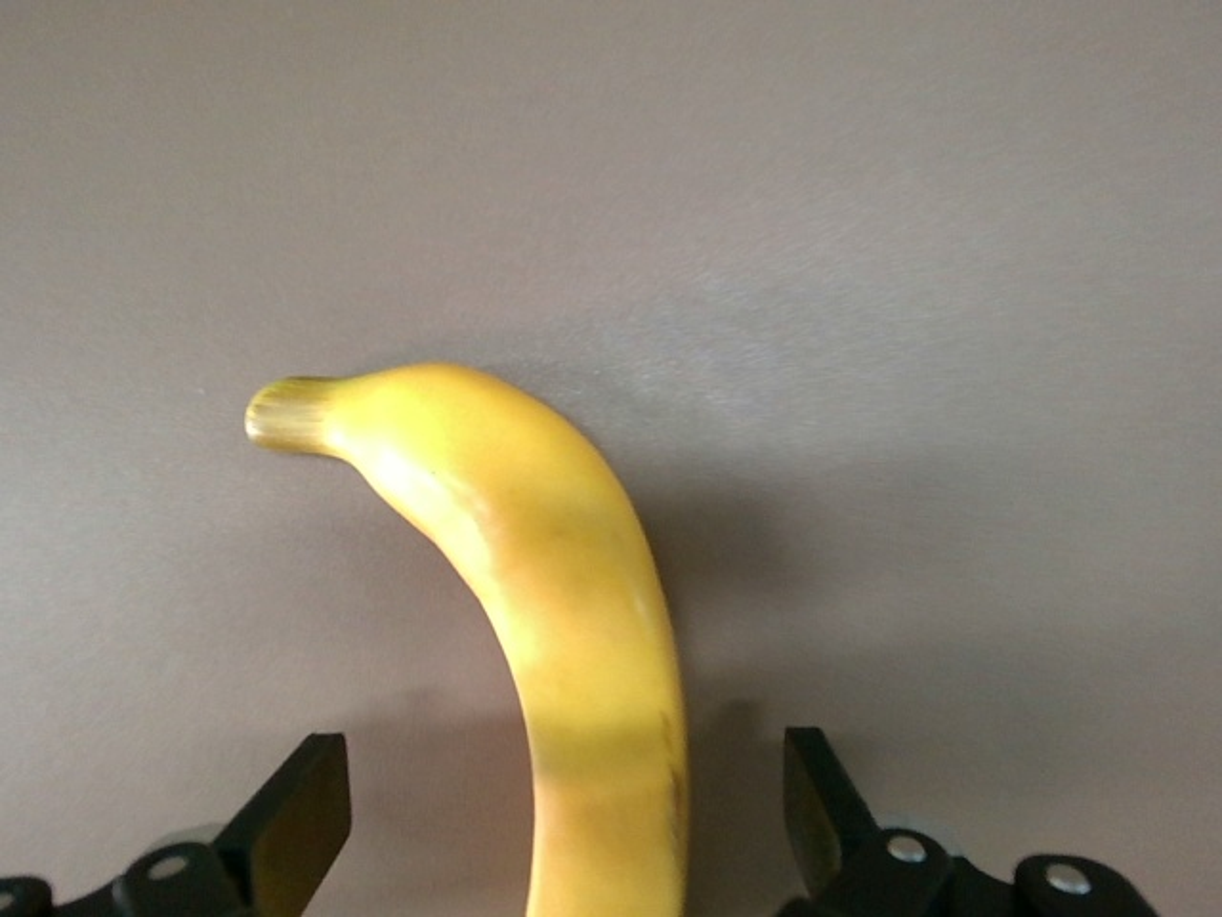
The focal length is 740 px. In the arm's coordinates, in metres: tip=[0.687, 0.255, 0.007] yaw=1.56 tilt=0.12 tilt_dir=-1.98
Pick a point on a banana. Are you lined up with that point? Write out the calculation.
Banana: pixel (478, 463)
Spot straight below the gripper: (570, 746)
Offset right in the image ≈ -0.014 m
Offset up in the image ≈ 0.064 m
Image right, in the arm's axes = (cos(yaw), sin(yaw)) = (cos(1.56), sin(1.56)) = (0.011, 1.000)
Image up, in the arm's axes = (-sin(yaw), cos(yaw)) = (-1.000, 0.011)
Move = offset right · image right + offset up · image up = -0.014 · (0.011, 1.000) + 0.064 · (-1.000, 0.011) = (-0.064, -0.013) m
Goal = tip + move = (0.687, 0.255) + (-0.064, -0.013) = (0.623, 0.242) m
Length of the move = √((-0.064)² + (-0.013)²) = 0.065 m
Lined up (within 0.02 m)? 0.065 ≥ 0.02, so no
